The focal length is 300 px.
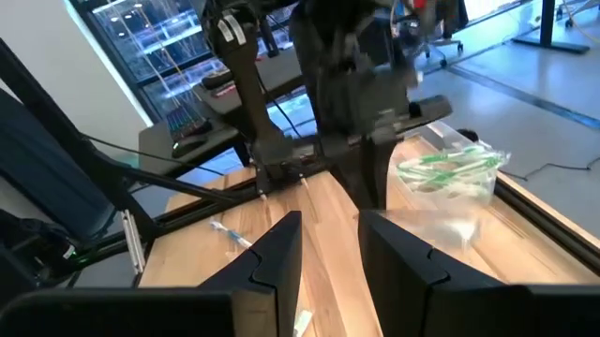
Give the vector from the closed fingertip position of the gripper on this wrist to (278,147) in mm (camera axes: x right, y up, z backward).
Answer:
(-33, 36, -140)

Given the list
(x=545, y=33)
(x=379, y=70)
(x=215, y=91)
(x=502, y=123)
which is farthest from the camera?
(x=545, y=33)

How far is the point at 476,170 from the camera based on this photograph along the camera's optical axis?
0.485 meters

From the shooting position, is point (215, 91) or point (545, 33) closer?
point (215, 91)

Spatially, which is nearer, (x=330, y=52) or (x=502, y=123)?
(x=330, y=52)

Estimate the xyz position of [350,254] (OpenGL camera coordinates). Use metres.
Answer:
(0.077, -0.149, -0.527)

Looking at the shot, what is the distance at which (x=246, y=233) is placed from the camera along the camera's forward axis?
26.35 inches

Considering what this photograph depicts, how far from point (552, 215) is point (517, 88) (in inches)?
94.03

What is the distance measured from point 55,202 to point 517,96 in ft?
12.364

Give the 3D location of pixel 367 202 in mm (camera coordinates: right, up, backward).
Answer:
(56, -31, -274)

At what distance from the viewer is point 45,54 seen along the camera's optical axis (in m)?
2.977

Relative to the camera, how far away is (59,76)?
308.4 cm

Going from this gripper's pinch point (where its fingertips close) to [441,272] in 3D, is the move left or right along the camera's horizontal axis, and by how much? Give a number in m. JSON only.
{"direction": "right", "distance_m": 0.017}

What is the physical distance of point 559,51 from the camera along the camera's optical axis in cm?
255.6

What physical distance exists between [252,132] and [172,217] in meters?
0.359

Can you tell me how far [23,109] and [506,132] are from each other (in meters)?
3.816

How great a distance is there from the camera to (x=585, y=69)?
7.266 feet

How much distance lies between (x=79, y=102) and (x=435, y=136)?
12.507 feet

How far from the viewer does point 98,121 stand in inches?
132.70

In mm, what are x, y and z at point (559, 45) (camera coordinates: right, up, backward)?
(2187, 1068, -2583)

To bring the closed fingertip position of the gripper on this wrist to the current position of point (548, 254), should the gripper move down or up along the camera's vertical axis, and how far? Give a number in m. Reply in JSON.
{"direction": "down", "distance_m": 0.099}

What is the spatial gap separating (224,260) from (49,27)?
3.613 m

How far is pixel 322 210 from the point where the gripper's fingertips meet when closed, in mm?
544

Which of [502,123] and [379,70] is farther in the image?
[502,123]

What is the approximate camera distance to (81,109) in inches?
128.83

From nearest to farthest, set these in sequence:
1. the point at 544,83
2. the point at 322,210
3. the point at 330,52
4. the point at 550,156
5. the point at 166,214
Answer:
the point at 330,52 < the point at 322,210 < the point at 166,214 < the point at 550,156 < the point at 544,83

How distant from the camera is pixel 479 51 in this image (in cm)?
313.4
